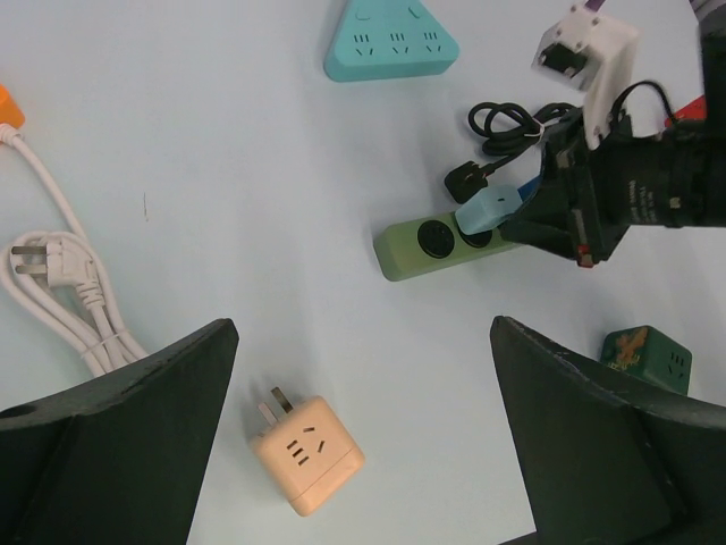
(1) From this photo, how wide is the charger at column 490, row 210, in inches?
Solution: 1.4in
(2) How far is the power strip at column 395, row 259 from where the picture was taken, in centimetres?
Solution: 39.1cm
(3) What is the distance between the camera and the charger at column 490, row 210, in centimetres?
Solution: 38.0cm
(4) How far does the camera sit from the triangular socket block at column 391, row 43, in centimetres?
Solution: 45.6cm
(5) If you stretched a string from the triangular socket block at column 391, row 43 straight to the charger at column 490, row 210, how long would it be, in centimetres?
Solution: 21.5cm
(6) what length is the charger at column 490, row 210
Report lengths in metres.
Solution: 0.059m
